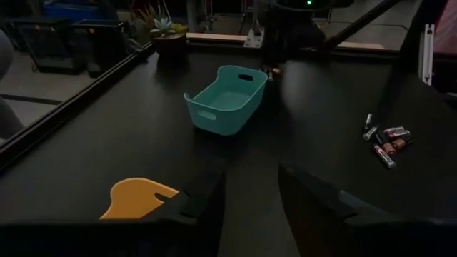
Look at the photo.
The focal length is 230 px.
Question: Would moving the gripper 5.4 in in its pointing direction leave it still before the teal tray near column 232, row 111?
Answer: yes

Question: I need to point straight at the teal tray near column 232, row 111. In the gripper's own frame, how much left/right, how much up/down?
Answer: left by 0.3 in and down by 1.4 in

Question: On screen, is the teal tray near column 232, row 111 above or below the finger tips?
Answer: above

